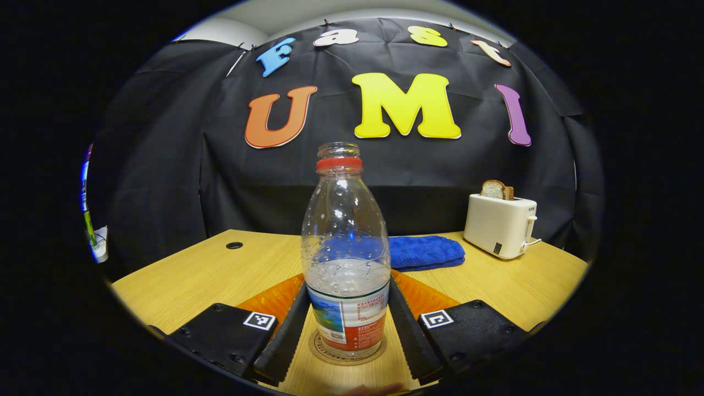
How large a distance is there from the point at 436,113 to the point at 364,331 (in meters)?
0.598

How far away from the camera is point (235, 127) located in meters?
0.533

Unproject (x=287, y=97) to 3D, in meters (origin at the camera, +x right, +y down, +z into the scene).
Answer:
(-0.241, -0.448, 0.523)

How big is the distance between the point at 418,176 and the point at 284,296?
468mm

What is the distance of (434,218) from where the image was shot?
1.616ft

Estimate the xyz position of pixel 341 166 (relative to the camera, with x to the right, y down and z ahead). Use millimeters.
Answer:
(-5, -22, 101)

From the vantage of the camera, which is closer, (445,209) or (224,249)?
(224,249)

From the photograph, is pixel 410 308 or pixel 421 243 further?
pixel 421 243

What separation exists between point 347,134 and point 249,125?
0.398 metres

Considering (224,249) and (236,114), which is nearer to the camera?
(224,249)

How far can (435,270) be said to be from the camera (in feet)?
0.980

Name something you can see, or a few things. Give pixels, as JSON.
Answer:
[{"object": "water bottle", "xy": [346, 264]}, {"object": "round coaster", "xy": [347, 361]}]

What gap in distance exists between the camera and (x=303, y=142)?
0.514 m

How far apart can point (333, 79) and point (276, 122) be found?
0.280 m

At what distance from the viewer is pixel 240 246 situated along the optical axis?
1.302 feet

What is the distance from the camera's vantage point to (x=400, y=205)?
49.3 cm

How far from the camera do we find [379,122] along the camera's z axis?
0.476 metres
